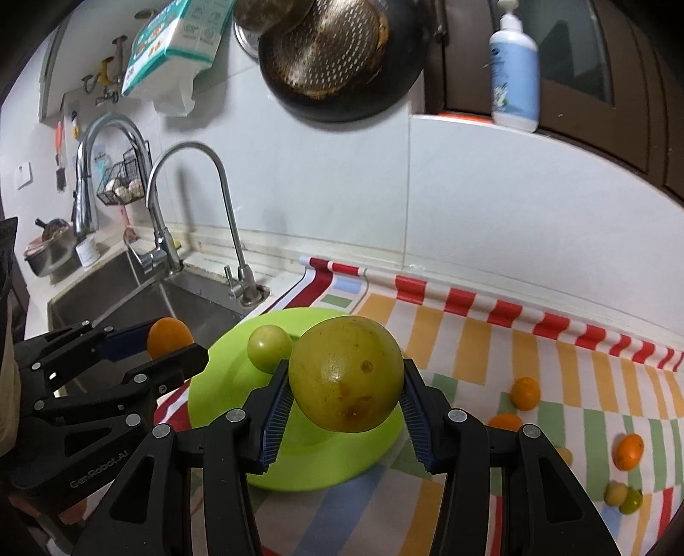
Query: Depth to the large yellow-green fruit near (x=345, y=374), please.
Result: ~3.4 in.
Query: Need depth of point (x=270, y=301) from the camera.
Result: ~14.9 in.
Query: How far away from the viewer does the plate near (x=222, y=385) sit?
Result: ~9.3 in.
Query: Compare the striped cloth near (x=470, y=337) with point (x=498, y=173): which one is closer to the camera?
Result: Point (x=498, y=173).
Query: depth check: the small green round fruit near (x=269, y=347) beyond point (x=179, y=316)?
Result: No.
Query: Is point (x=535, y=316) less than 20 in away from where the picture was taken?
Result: Yes.
